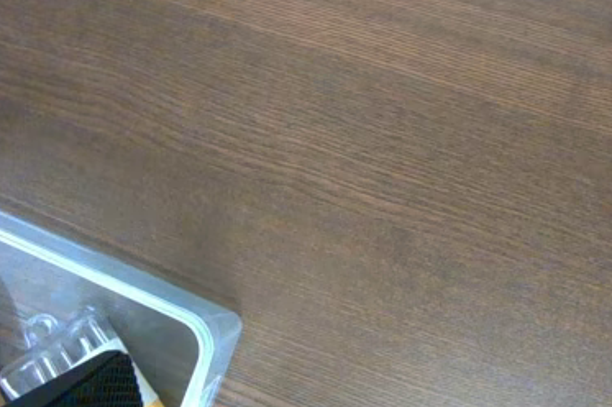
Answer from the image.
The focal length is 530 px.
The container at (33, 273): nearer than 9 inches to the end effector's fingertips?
No

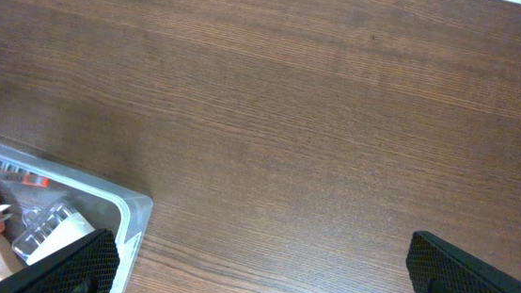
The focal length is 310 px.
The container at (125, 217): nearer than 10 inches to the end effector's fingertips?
Yes

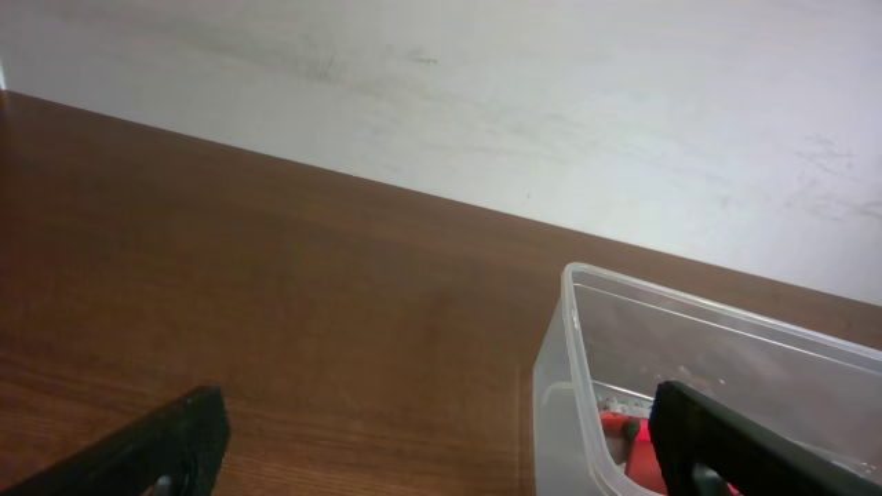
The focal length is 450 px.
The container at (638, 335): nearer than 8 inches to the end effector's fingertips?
No

